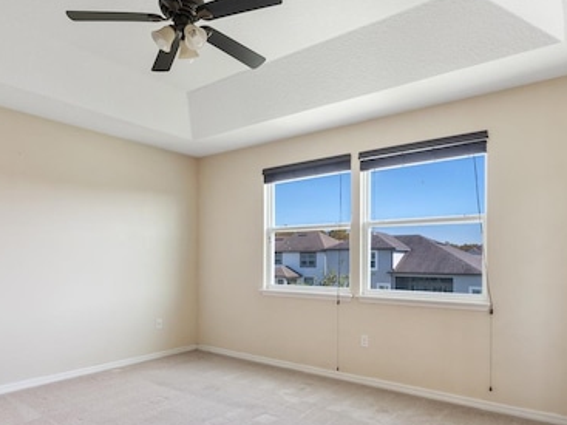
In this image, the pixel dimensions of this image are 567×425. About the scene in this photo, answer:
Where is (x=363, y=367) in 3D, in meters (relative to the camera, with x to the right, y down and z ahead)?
(0.78, 1.51, 3.78)

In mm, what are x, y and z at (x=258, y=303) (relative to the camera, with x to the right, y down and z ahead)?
(-290, 1091, 4656)

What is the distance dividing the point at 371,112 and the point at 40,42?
2727 mm

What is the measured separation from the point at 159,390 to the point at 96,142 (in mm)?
2630

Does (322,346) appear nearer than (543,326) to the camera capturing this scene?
No

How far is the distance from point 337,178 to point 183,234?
2.14 m

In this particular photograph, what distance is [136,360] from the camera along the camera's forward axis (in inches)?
174

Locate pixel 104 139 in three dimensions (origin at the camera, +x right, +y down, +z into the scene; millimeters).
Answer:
(-1925, -754, 4418)

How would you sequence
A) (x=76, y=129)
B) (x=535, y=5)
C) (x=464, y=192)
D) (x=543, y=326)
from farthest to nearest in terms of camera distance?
1. (x=76, y=129)
2. (x=464, y=192)
3. (x=543, y=326)
4. (x=535, y=5)

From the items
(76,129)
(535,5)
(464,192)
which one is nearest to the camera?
(535,5)

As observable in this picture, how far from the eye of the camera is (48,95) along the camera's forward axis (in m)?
3.38

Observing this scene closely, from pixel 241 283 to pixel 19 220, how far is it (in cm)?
238

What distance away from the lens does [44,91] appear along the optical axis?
11.0 feet

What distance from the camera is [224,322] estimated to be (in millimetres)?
4940

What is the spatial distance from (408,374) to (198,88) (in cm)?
336

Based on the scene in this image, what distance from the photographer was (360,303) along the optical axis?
3.90 m

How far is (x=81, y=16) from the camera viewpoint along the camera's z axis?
7.46ft

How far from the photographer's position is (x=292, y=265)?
4.61 metres

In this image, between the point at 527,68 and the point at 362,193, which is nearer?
the point at 527,68

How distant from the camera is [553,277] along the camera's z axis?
2967 mm

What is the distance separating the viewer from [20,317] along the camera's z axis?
3.59 metres

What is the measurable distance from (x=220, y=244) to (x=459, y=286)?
287 cm
